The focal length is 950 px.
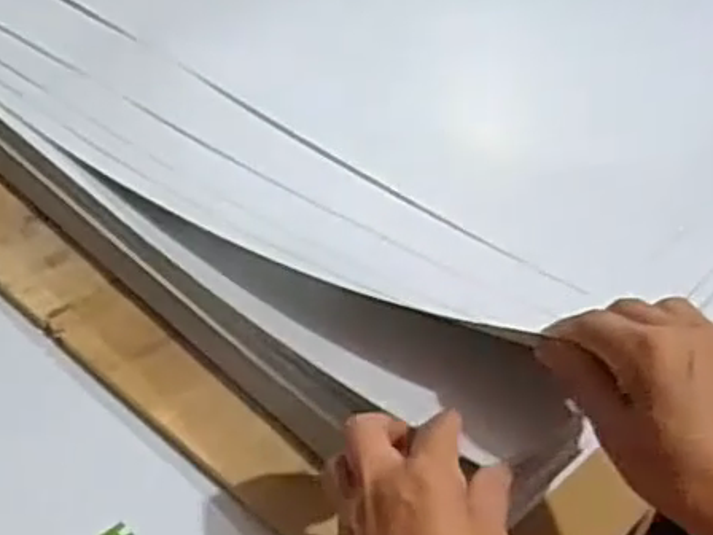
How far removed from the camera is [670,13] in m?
0.878

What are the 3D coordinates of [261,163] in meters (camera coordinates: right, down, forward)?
(-0.068, -0.073, 0.675)

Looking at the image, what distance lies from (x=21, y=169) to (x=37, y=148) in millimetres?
21

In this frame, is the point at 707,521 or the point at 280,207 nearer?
the point at 707,521

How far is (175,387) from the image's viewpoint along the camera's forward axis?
59.0cm

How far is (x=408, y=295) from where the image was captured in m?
0.580

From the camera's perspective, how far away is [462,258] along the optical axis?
60.0cm

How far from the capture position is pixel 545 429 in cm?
49.4

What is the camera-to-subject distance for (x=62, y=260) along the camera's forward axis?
2.174 feet

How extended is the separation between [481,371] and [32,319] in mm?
310

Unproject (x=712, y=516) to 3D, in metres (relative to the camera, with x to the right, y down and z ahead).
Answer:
(0.140, 0.098, 0.376)

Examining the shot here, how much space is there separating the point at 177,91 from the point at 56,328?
21.9cm

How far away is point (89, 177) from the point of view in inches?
26.40

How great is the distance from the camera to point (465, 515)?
15.44 inches

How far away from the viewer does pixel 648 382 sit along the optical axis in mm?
396

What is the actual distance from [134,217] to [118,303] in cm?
5.9

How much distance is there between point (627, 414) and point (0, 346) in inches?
17.56

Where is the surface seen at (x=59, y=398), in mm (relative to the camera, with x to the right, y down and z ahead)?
(-215, 95, 672)

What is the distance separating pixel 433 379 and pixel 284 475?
102mm
